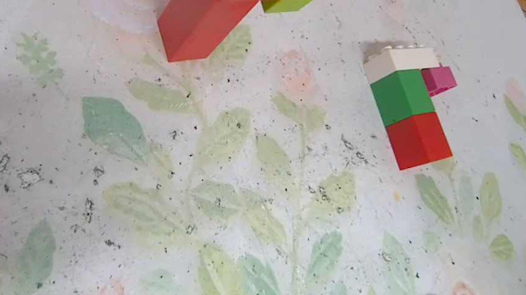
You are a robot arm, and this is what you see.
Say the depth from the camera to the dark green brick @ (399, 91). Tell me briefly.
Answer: Maybe 0.36 m.
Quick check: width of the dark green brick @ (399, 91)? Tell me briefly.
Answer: My estimate is 0.04 m.
